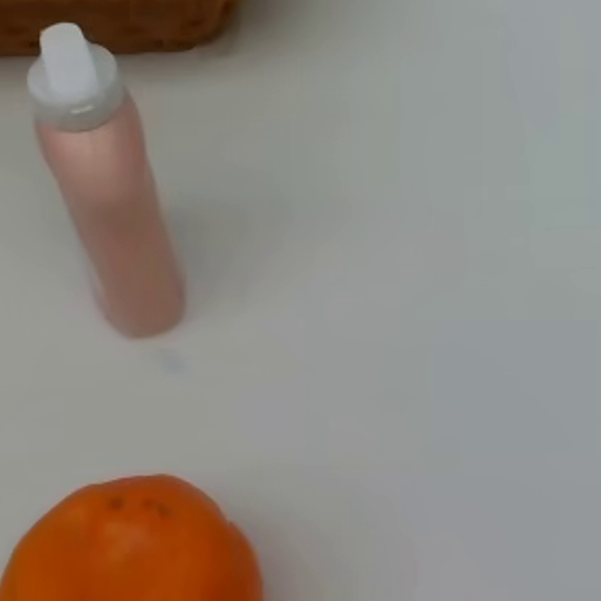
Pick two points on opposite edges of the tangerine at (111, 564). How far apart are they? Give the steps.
Physical size ~ 6.9 cm
Edge pixels: (7, 564), (257, 564)
Apparent size = 257 - 7 = 250 px
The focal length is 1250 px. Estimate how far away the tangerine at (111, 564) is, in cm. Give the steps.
Depth = focal length * physical size / apparent size = 1250 * 6.9 / 250 = 34.5 cm
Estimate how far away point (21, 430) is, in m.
0.429
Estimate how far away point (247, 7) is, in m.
0.569
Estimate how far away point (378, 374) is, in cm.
43.4
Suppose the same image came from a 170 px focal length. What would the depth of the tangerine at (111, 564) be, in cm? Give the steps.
Depth = focal length * physical size / apparent size = 170 * 6.9 / 250 = 4.7 cm
